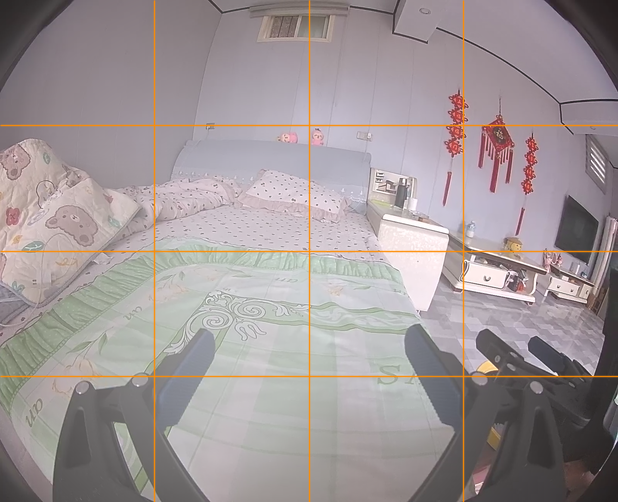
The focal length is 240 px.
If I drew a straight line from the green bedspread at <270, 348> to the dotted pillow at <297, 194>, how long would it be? about 1.46 meters
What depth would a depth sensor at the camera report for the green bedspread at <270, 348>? about 0.43 meters
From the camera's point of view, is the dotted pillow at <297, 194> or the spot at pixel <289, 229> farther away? the dotted pillow at <297, 194>
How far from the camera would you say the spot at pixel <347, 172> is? about 2.01 meters
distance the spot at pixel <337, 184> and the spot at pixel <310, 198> about 0.42 meters
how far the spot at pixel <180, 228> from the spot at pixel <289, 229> about 0.61 meters
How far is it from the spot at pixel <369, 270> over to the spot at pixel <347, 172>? about 1.47 meters
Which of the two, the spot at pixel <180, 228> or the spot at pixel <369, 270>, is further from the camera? the spot at pixel <180, 228>
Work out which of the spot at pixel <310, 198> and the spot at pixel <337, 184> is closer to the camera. the spot at pixel <310, 198>
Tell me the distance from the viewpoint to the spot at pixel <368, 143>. about 2.14 meters
